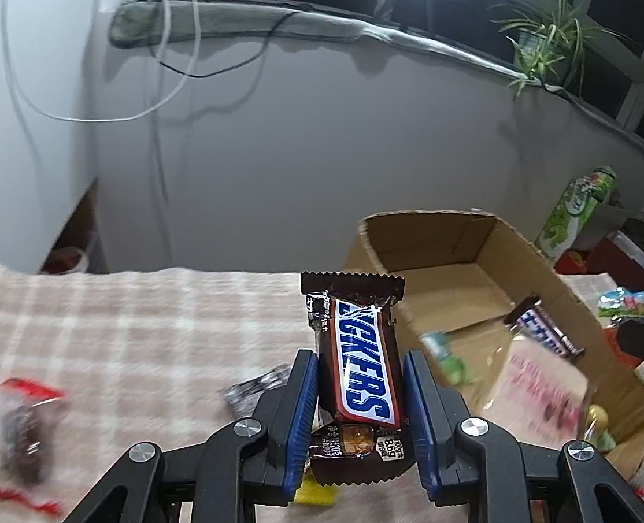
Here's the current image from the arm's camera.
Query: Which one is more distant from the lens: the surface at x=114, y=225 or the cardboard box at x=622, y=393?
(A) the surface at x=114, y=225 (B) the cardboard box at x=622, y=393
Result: (A)
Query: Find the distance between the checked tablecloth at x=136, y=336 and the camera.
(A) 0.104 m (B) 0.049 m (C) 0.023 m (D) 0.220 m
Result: (D)
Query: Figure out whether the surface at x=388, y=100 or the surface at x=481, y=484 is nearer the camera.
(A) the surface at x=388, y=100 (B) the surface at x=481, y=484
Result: (B)
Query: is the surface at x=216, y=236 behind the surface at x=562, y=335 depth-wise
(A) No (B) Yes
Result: (B)
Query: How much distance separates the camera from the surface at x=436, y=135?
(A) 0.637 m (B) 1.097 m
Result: (A)
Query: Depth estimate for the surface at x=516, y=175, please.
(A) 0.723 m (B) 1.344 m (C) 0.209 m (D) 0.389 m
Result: (A)
